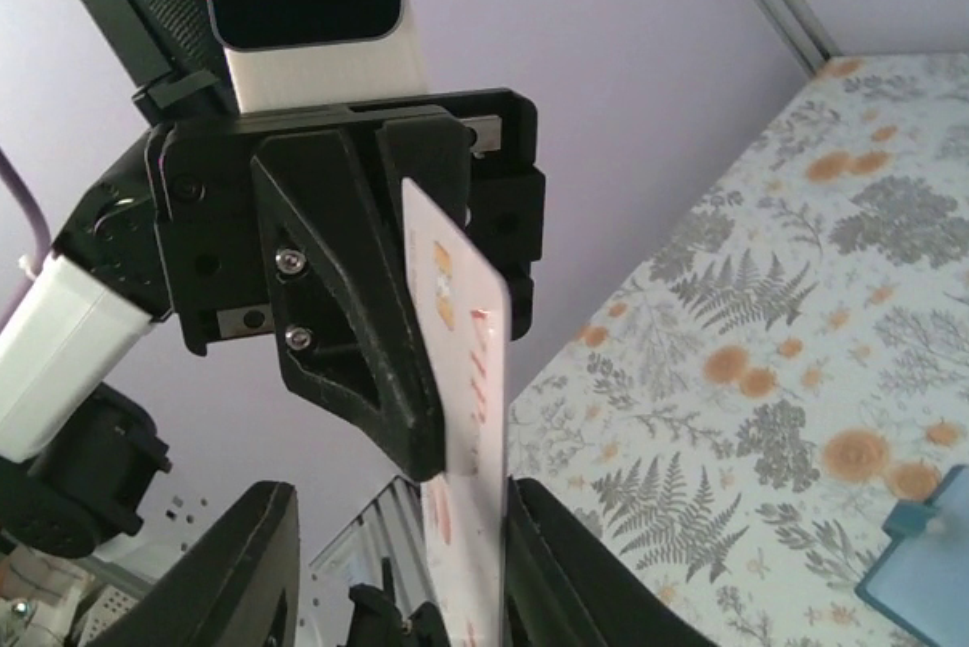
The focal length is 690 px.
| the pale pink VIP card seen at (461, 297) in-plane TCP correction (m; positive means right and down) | 0.007, -0.028 |
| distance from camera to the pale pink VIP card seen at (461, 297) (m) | 0.094 |
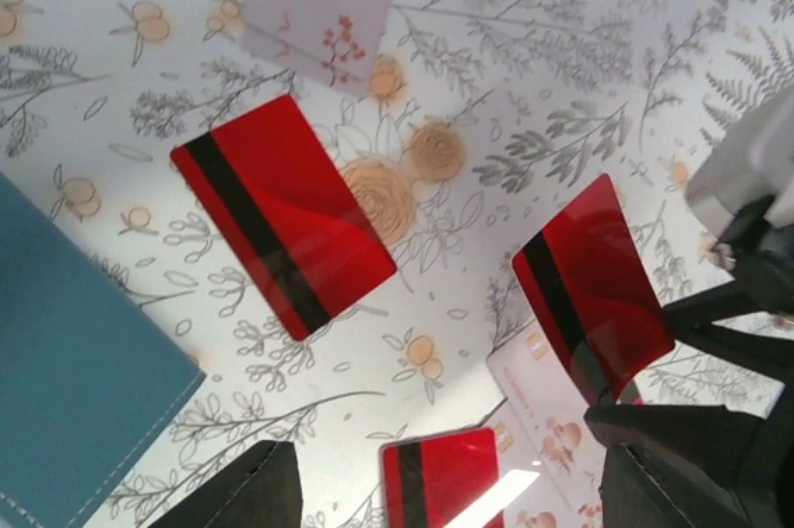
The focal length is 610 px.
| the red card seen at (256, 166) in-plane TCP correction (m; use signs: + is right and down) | -0.076, -0.004 |
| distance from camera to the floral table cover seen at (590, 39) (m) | 0.326 |
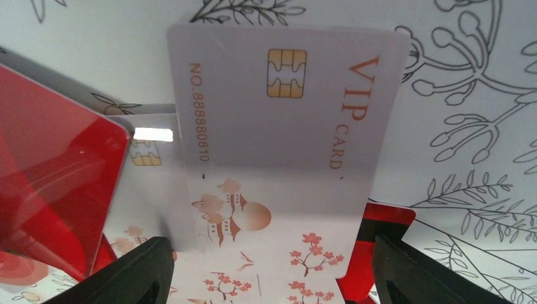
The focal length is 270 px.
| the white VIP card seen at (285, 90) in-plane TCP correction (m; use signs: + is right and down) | 0.002, -0.057 |
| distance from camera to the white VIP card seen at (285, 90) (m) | 0.067 |
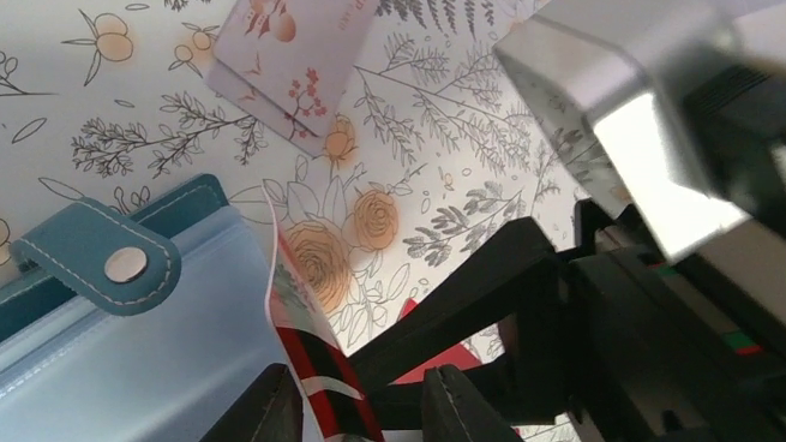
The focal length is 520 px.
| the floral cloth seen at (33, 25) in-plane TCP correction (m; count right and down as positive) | -0.094, -0.056 |
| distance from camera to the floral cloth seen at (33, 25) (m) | 0.146 |
